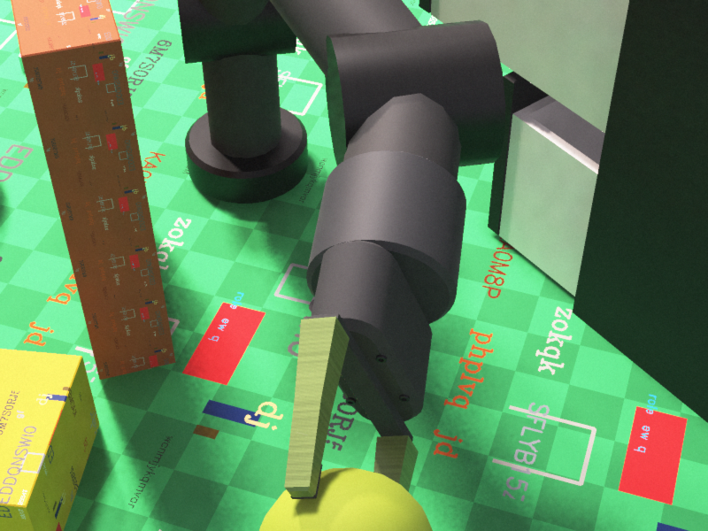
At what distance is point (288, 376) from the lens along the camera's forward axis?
863 mm

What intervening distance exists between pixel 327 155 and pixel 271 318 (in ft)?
0.652

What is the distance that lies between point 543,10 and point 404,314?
12.86 inches

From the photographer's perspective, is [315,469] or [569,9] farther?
[569,9]

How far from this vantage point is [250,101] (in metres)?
0.946

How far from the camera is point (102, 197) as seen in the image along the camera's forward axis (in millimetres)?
747

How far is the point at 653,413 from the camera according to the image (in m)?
0.837

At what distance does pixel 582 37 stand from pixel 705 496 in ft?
1.032

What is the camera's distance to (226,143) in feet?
3.213

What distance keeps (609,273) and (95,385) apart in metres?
0.379

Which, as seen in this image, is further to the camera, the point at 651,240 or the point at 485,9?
the point at 485,9

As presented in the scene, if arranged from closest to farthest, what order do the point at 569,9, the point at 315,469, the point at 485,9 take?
the point at 315,469, the point at 569,9, the point at 485,9

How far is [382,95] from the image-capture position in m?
0.617

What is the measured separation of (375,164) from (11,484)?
308 millimetres

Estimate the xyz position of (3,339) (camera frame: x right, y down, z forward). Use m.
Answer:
(-0.263, 0.056, 0.890)

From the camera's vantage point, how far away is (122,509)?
0.783 metres

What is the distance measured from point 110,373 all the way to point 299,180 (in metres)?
0.250

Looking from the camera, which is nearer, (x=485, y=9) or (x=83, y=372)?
(x=83, y=372)

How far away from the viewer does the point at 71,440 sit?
77.1 centimetres

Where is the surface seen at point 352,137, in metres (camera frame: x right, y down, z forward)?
(-0.001, -0.067, 0.620)

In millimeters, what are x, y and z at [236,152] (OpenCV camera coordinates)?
(-97, -94, 982)

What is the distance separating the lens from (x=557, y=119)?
2.955ft

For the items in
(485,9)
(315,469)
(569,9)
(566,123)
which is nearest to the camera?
(315,469)
